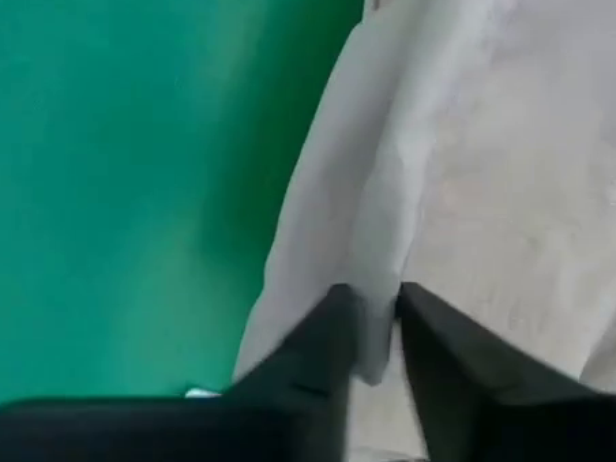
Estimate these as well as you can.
What's the distance to pixel x=49, y=438 from the camera position? Roughly is fine.
4 cm
how far away is pixel x=476, y=150 from the camera in this shot
Roughly is fine.
12 cm
Would you say pixel x=48, y=356 sits under 7.9 cm away from the camera? Yes or no?
No
From where this photo was taken, how far away is pixel x=553, y=299? Roughly is fine.
14 cm
Compute the depth of pixel x=90, y=158 in camera coordinates. Roughly is fine.
16 cm
What's the straight distance from pixel x=48, y=356 over to pixel x=179, y=250? Roughly is fine.
7 cm
